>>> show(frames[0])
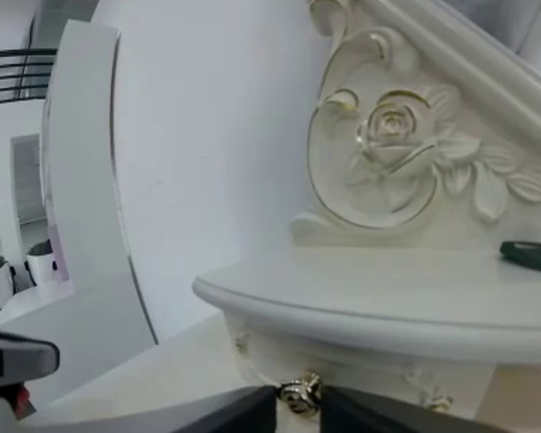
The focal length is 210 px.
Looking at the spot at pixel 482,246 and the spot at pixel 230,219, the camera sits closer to the spot at pixel 482,246.
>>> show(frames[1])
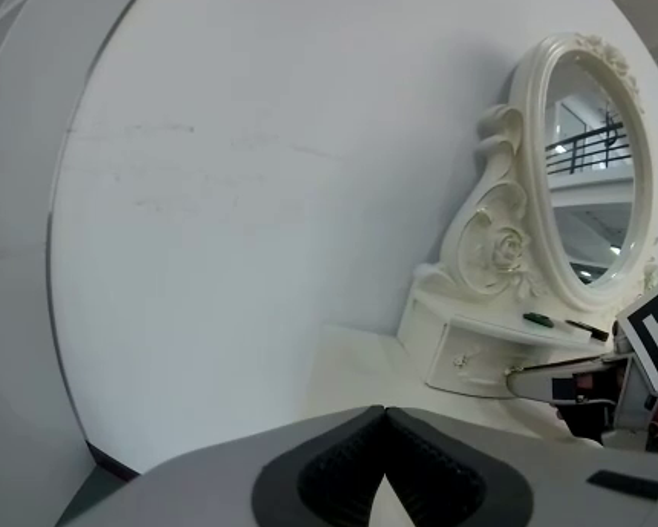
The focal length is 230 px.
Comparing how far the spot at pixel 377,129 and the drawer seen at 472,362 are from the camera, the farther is the spot at pixel 377,129.
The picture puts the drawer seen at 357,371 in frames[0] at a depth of 86 millimeters.
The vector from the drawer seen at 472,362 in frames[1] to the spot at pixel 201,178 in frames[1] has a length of 465 millimeters.
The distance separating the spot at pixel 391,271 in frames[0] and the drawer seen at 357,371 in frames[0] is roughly 65 millimeters.
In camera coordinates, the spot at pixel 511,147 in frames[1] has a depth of 271 millimeters.
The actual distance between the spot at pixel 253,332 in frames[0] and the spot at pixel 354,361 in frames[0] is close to 67 millimeters.
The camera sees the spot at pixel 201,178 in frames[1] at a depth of 368 millimeters.
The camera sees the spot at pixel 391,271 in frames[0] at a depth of 118 millimeters.
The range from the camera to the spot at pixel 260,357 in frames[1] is 383 millimeters.
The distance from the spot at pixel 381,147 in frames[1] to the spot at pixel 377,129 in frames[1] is 32 millimeters.
